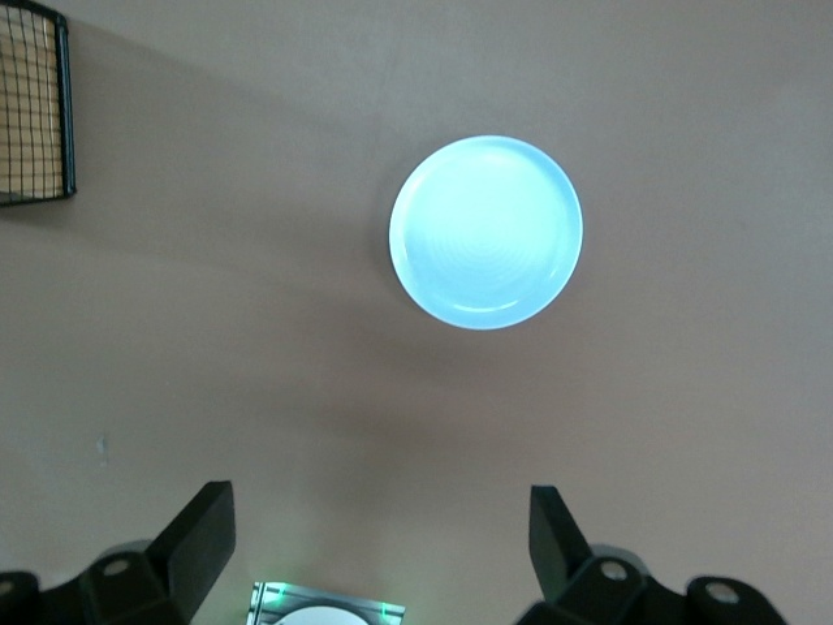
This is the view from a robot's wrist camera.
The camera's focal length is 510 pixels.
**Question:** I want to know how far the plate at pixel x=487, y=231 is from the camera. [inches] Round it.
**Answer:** 20 inches

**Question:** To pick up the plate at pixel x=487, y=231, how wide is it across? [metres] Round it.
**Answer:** 0.19 metres

